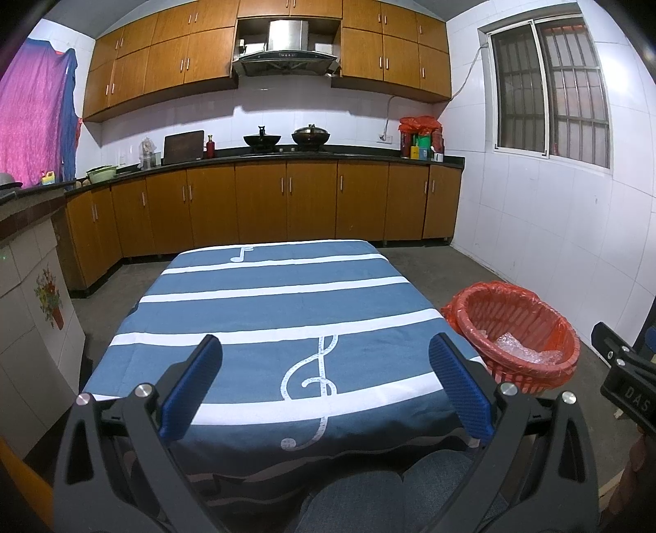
1. Range to pixel [409, 163]? Give it in feet. Tell me briefly.
5.9 feet or so.
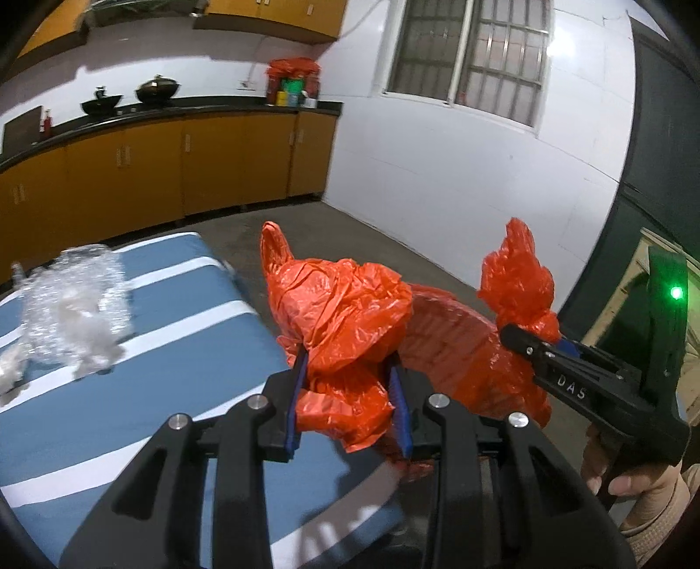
2. Range to pixel [528, 96]? Give it in feet. Tell me briefly.
3.2 feet or so.
